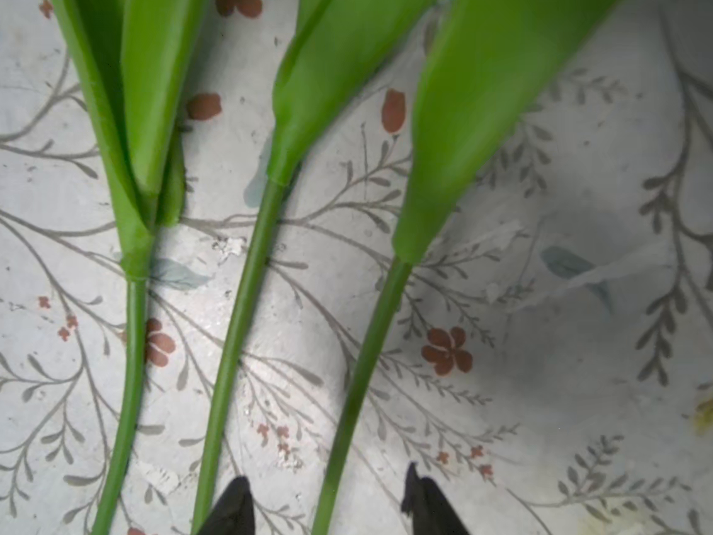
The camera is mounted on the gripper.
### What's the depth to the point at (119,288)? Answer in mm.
122 millimeters

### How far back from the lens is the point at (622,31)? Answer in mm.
99 millimeters

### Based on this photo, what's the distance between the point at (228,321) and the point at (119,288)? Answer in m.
0.033 meters

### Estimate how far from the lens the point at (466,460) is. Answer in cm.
12.8 centimeters

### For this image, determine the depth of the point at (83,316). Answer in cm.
12.4 centimeters

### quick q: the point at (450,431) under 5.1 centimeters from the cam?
no

